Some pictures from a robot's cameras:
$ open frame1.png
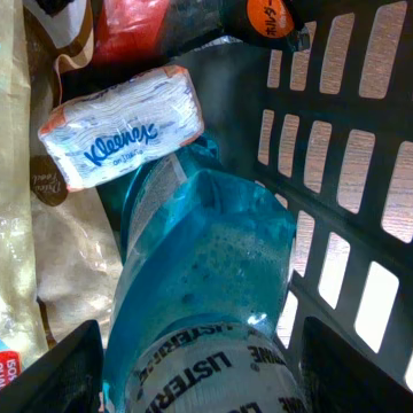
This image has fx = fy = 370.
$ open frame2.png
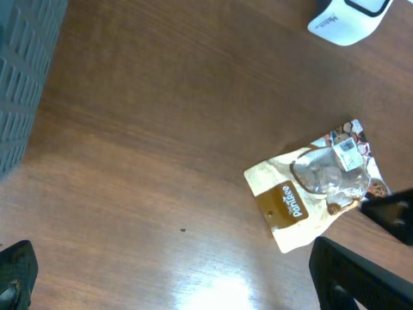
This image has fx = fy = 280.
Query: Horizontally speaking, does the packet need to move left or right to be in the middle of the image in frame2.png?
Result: left
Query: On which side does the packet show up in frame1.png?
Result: left
